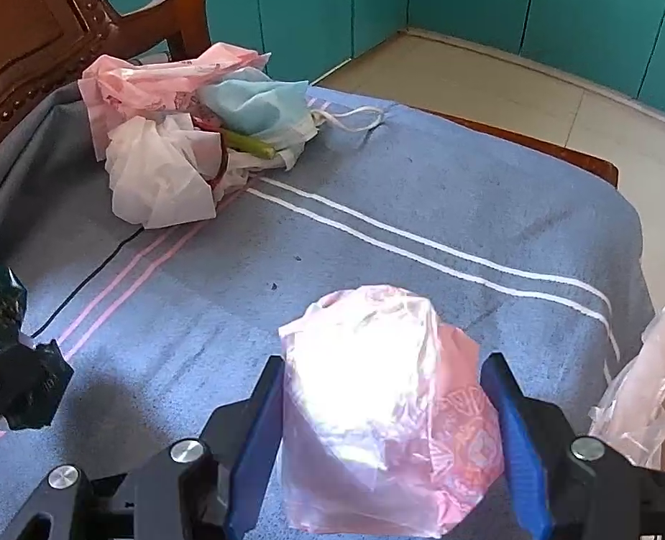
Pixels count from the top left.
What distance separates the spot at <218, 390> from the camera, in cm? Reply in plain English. 19.5 cm from the camera.
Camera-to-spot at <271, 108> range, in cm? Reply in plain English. About 26.4 cm.
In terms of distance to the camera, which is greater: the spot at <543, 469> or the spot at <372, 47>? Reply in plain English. The spot at <372, 47> is farther.
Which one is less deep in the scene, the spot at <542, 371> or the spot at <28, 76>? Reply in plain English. The closer one is the spot at <542, 371>.
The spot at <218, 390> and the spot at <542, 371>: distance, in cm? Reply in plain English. It comes to 14.6 cm.
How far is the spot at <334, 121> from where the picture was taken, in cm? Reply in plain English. The depth is 28.7 cm.
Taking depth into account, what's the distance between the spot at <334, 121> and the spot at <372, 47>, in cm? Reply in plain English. roughly 120.9 cm
